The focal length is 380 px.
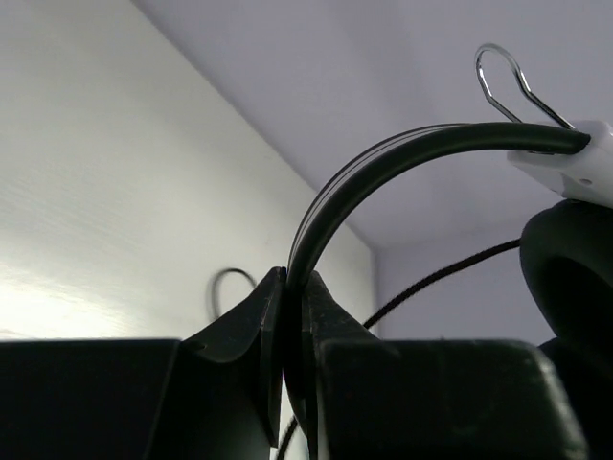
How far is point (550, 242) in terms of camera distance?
14.3cm

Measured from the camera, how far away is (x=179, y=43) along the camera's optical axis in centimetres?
52.6

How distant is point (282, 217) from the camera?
0.668 meters

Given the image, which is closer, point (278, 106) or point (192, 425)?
point (192, 425)

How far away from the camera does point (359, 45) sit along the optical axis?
51.9 cm

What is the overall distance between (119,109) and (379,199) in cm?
57.4

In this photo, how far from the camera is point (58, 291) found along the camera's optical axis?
32.0 centimetres

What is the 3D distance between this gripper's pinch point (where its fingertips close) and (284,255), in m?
0.501

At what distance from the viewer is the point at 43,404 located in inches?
1.22

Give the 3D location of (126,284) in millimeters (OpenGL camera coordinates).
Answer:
(-185, -49, -378)

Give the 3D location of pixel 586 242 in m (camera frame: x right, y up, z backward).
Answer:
(0.096, -0.003, -0.128)

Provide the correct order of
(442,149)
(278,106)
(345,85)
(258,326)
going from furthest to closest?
1. (278,106)
2. (345,85)
3. (442,149)
4. (258,326)

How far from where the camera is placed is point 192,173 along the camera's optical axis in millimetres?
496

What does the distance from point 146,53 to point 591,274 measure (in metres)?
0.518

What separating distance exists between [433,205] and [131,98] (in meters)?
0.656

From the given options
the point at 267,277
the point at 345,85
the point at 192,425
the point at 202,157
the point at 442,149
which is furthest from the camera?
the point at 345,85

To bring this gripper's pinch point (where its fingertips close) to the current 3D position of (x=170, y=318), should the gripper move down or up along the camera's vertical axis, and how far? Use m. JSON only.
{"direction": "down", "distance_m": 0.076}

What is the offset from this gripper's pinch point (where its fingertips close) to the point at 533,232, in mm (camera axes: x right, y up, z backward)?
(97, 17, -1)

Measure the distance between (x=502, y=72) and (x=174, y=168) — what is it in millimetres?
484

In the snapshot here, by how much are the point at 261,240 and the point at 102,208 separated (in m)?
0.264

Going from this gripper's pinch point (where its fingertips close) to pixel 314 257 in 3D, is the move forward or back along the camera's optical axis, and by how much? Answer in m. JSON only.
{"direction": "back", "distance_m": 0.033}

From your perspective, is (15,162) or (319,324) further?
(15,162)

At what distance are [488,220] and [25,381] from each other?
0.978m

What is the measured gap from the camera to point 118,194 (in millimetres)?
392

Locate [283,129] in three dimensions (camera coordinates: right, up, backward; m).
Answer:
(-0.047, 0.188, -0.668)

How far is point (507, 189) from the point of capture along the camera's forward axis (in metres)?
0.792
